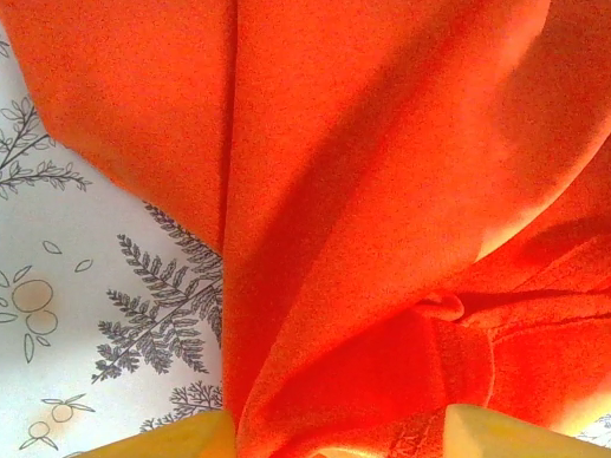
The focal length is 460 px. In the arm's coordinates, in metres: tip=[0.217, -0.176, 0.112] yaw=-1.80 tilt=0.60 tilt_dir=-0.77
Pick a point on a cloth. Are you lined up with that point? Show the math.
Cloth: pixel (426, 170)
Spot straight below the gripper: (282, 382)
Offset right in the picture ≈ 0.053 m
Offset up in the picture ≈ 0.071 m
Picture right, in the arm's axes = (cos(yaw), sin(yaw)) = (cos(-1.80), sin(-1.80)) = (-0.227, -0.974)
Picture up, in the arm's axes = (-sin(yaw), cos(yaw)) = (0.974, -0.227)
Move = offset right * picture right + offset up * picture up = 0.053 * (-0.227, -0.974) + 0.071 * (0.974, -0.227) = (0.057, -0.068) m
Goal = tip + move = (0.217, -0.176) + (0.057, -0.068) = (0.274, -0.244) m
Distance to move = sqrt(0.057^2 + (-0.068)^2) = 0.089 m
Lined up (within 0.02 m)? 0.089 >= 0.02, so no
